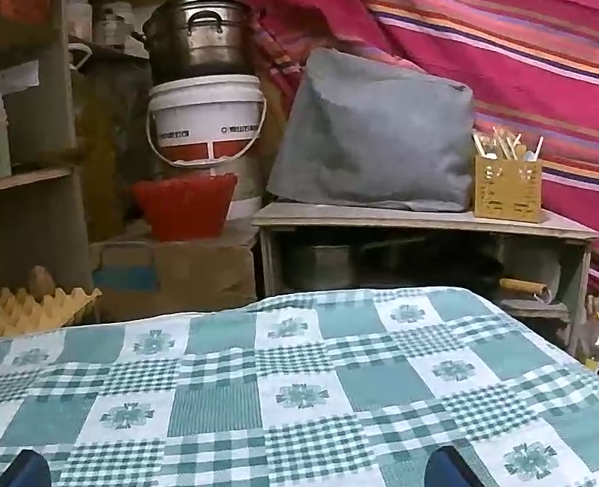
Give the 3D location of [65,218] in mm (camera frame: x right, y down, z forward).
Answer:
(-467, -64, 842)

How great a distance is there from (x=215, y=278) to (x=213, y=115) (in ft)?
1.44

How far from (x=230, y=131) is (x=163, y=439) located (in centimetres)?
87.9

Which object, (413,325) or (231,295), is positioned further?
(231,295)

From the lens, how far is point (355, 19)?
1184 mm

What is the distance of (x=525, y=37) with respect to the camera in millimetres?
1124

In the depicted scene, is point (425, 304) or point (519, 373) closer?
point (519, 373)

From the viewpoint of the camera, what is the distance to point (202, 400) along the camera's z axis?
0.39m

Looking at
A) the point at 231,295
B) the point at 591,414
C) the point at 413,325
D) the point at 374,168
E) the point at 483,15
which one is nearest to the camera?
the point at 591,414

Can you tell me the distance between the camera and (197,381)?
42.4cm

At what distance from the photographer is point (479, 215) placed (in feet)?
3.07

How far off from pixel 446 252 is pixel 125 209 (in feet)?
2.73

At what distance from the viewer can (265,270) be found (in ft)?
3.18

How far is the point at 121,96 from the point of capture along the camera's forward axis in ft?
3.79

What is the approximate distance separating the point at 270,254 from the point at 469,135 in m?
0.52

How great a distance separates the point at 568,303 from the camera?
0.93m

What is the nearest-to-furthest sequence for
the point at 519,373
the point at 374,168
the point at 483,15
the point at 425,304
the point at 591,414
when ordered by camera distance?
the point at 591,414 < the point at 519,373 < the point at 425,304 < the point at 374,168 < the point at 483,15

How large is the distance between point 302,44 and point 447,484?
1327 millimetres

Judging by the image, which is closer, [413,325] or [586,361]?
[413,325]

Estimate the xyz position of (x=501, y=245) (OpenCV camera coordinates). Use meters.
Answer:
(0.511, -0.013, 1.082)

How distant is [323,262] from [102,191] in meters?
0.54

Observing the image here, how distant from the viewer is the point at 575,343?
914 mm

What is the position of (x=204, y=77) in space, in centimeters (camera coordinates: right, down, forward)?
(-21.3, -40.6, 104.2)
